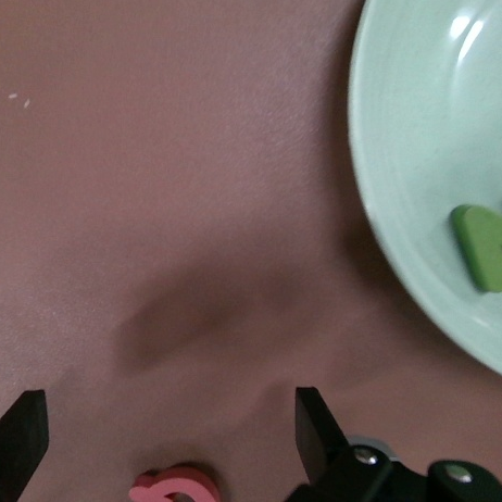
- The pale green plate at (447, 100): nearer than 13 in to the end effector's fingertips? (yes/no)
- Yes
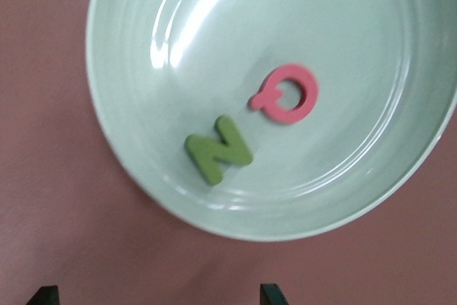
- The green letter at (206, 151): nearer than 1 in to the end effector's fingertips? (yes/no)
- No
